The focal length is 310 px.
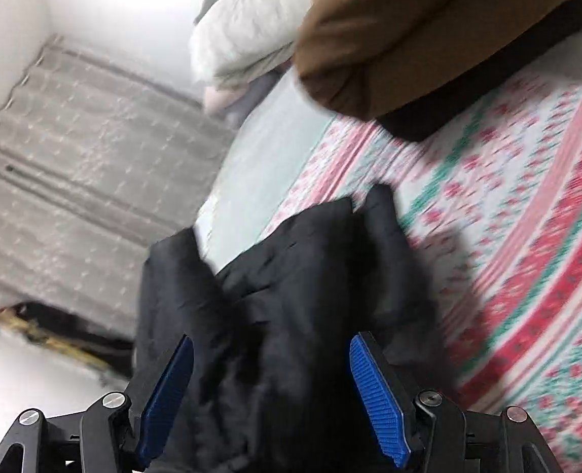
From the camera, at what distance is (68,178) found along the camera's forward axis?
2114mm

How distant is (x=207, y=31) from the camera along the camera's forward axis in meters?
1.238

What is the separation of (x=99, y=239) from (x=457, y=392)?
2.632 metres

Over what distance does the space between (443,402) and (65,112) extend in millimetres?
3134

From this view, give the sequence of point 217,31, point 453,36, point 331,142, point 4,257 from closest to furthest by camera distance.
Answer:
point 453,36 < point 331,142 < point 217,31 < point 4,257

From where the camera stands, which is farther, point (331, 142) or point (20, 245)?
point (20, 245)

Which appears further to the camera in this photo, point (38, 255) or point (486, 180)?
point (38, 255)

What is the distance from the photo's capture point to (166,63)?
2311 mm

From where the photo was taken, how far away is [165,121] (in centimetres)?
250.9

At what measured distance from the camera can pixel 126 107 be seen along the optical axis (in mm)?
2364

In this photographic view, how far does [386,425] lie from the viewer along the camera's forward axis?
73 millimetres

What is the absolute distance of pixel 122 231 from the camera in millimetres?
2289

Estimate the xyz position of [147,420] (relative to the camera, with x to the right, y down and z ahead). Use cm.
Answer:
(-3.6, 4.7, 6.3)

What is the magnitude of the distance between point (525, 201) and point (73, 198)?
277.7 cm

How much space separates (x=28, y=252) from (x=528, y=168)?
114.90 inches

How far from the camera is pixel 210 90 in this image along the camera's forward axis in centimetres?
155.1

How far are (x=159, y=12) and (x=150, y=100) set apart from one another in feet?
2.865

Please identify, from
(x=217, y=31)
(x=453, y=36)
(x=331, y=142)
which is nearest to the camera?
(x=453, y=36)

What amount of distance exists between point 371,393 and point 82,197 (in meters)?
2.730

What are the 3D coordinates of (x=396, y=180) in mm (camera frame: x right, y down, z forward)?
(106, -57, 298)

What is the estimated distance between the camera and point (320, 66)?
8.60 inches

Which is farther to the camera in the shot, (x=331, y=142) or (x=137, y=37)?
(x=137, y=37)

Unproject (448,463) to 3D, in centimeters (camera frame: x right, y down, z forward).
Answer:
(3.6, 4.9, 4.9)
